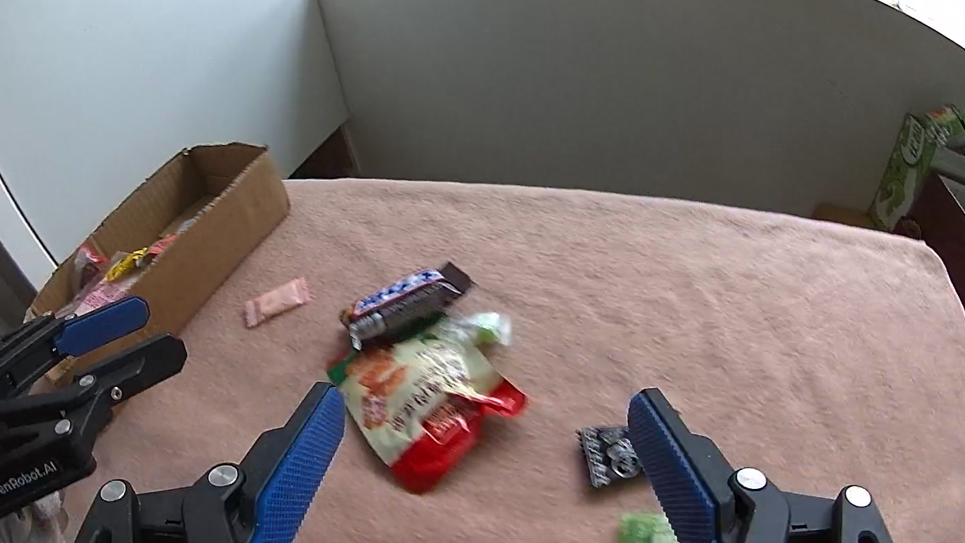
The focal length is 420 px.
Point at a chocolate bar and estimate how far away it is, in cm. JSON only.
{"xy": [405, 307], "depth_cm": 22.0}
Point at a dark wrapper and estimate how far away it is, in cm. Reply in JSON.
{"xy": [608, 455], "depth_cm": 16.6}
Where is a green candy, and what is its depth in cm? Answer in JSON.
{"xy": [650, 541], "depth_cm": 13.8}
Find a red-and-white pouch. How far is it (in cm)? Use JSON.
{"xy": [436, 402], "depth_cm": 18.5}
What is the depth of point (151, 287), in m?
0.217
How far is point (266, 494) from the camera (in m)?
0.066
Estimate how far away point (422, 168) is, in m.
0.840
